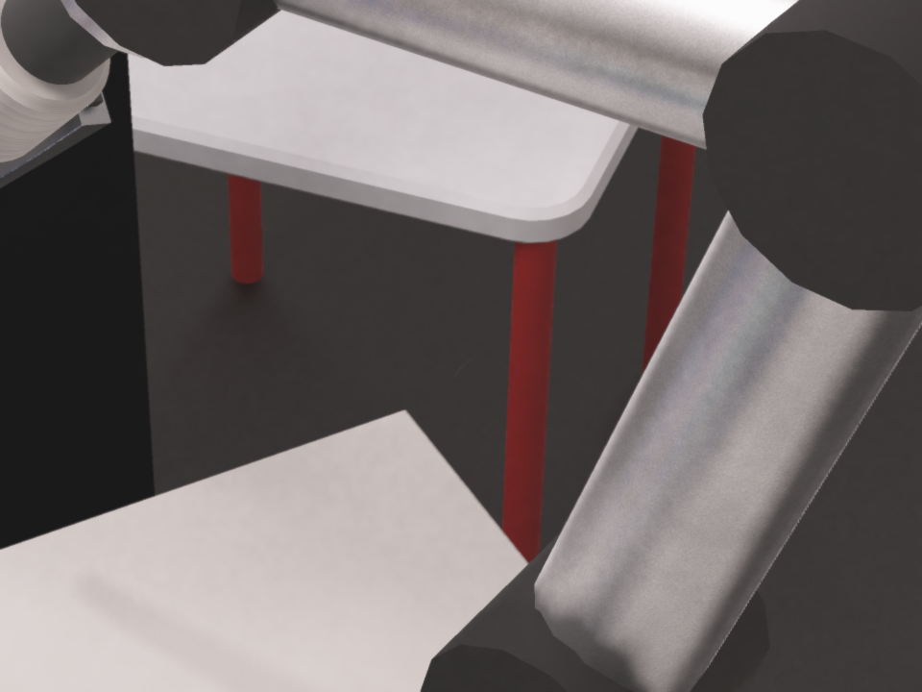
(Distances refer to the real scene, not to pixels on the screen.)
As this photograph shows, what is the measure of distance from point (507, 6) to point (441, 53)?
44 mm

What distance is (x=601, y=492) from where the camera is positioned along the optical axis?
1.013 meters

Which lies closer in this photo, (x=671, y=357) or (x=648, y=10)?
(x=648, y=10)

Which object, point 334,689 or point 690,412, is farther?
point 334,689

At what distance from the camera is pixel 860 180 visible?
834mm

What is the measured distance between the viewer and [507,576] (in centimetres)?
132.9

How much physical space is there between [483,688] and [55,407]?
77.1cm

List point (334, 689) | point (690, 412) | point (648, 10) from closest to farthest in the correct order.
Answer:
1. point (648, 10)
2. point (690, 412)
3. point (334, 689)

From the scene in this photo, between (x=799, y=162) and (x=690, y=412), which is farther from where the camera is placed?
(x=690, y=412)

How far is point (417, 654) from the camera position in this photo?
1.291 meters

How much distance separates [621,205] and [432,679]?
1.625m

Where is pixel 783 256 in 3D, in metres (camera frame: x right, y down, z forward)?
(0.095, -0.027, 0.868)

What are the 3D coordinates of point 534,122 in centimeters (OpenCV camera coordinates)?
(5.0, -15.2, 199.9)

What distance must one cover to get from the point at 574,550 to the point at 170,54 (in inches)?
8.81

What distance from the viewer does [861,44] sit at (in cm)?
80.8

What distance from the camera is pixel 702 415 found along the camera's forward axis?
3.112 ft

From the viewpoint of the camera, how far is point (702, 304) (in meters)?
0.934

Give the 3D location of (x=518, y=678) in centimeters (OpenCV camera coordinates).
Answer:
(2.1, 11.9, 105.7)

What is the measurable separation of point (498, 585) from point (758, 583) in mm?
306

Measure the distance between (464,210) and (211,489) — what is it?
1.971 ft

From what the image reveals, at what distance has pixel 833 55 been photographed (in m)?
0.816

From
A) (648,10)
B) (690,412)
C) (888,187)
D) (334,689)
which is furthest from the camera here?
(334,689)

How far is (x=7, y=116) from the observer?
3.674ft
